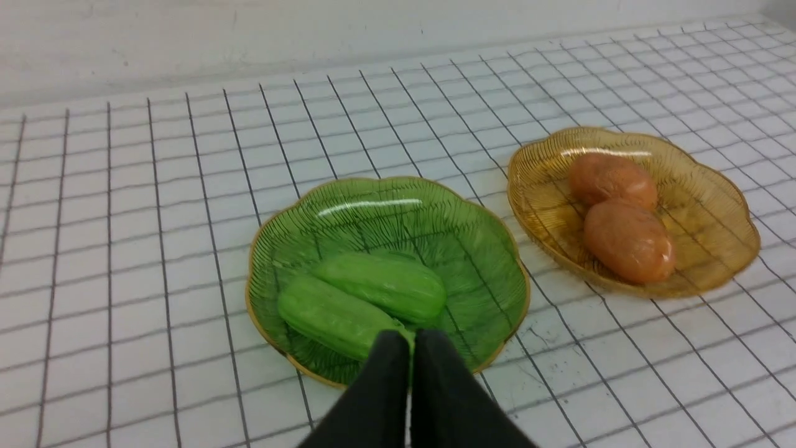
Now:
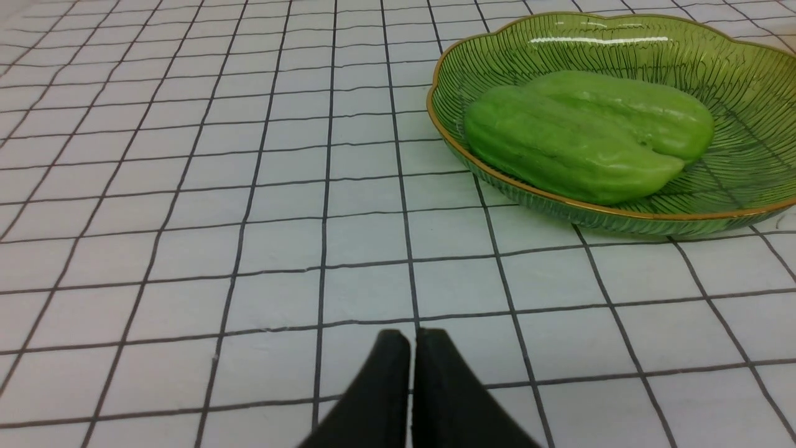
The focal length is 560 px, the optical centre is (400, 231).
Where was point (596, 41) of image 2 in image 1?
[372, 203]
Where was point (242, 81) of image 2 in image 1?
[78, 262]
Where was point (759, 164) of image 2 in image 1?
[483, 304]
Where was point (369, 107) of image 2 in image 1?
[198, 280]
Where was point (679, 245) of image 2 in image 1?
hidden
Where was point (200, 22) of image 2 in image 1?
[21, 187]
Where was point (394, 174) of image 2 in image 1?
[227, 352]
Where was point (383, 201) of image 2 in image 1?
[220, 384]
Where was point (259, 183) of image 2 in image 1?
[112, 382]
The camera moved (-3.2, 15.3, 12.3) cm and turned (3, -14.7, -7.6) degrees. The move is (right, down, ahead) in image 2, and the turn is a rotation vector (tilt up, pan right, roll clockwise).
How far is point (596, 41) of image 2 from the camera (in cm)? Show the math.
Match in image 1: (372, 203)
Lens distortion: small
Corrected for the turn = (372, 203) rotated by (-3, 14.7, 7.6) degrees = (519, 238)
Parallax in y = 238 - 41 = 197 px
Pixels from centre = 238 - 231 = 7 px
Depth = (focal length * move down - pixels from centre * move ahead) / parallax = (560 * 15.3 - 7 * 12.3) / 197 = (8568 - 86.1) / 197 = 8481.9 / 197 = 43.1 cm
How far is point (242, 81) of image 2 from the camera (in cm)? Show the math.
Match in image 1: (78, 262)
Lens distortion: small
Corrected for the turn = (78, 262) rotated by (-3, 14.7, 7.6) degrees = (244, 257)
Parallax in y = 257 - 81 = 176 px
Pixels from centre = 257 - 231 = 26 px
Depth = (focal length * move down - pixels from centre * move ahead) / parallax = (560 * 15.3 - 26 * 12.3) / 176 = (8568 - 319.8) / 176 = 8248.2 / 176 = 46.9 cm
